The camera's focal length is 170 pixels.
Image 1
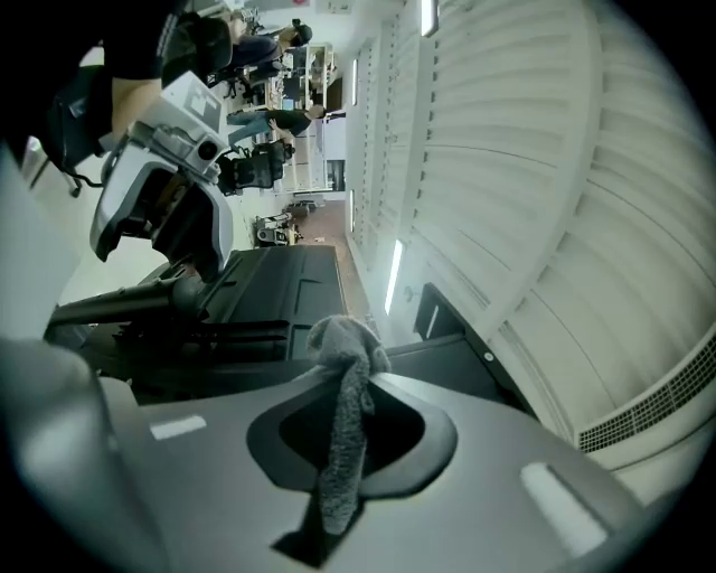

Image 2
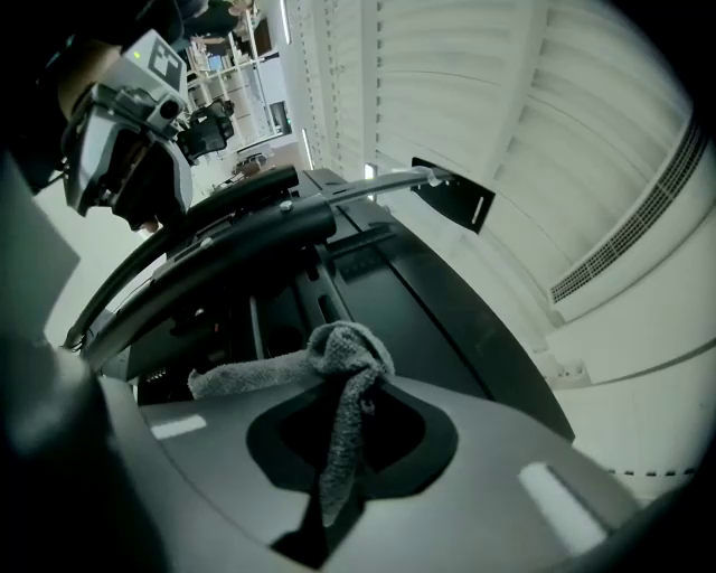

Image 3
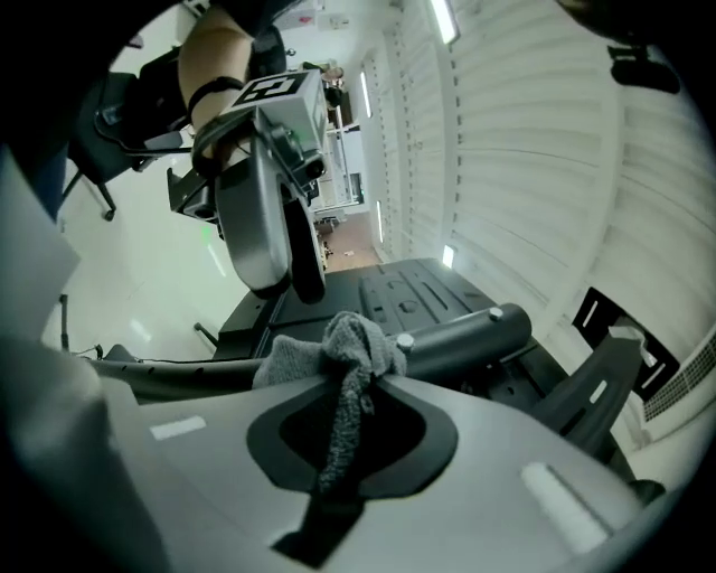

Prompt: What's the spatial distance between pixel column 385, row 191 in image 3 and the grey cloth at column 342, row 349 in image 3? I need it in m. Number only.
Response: 5.24

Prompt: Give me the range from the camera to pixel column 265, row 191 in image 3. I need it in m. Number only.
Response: 0.07

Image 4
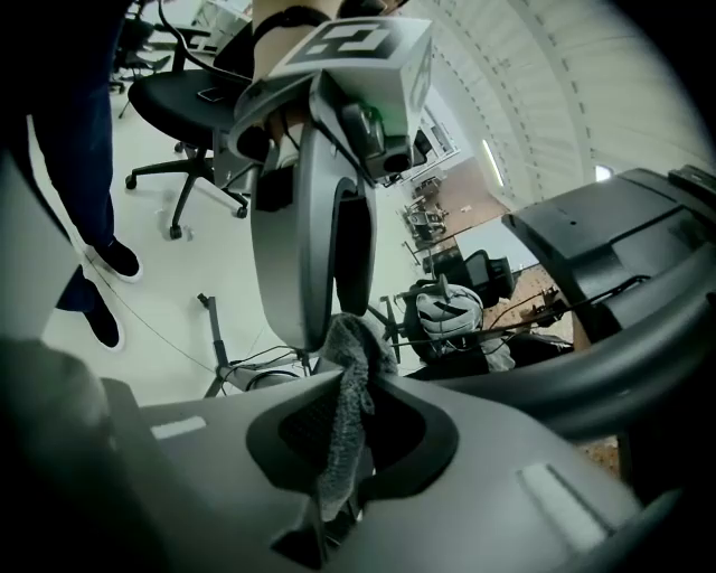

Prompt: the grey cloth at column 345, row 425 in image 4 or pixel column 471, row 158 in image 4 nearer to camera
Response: grey cloth at column 345, row 425 in image 4

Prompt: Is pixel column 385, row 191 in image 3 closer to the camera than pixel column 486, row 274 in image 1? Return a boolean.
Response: false

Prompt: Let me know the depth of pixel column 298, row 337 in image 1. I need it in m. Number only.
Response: 0.26

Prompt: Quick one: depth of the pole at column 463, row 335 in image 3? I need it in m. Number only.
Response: 0.12

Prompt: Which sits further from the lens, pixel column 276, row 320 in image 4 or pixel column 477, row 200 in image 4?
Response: pixel column 477, row 200 in image 4

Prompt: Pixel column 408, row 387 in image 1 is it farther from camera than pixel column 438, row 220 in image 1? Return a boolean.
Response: false

